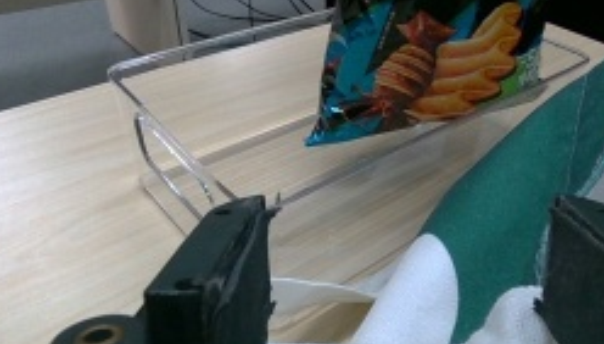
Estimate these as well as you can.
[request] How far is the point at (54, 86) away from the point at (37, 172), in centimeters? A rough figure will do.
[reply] roughly 161 centimeters
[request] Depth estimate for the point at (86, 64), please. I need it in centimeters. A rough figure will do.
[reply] 195 centimeters, roughly.
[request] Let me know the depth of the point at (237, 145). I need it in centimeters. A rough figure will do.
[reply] About 38 centimeters from the camera.
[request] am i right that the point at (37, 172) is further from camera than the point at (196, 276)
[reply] Yep.
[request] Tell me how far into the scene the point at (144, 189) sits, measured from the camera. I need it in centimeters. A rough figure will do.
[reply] That's 34 centimeters.
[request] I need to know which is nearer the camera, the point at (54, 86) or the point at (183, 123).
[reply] The point at (183, 123) is closer to the camera.
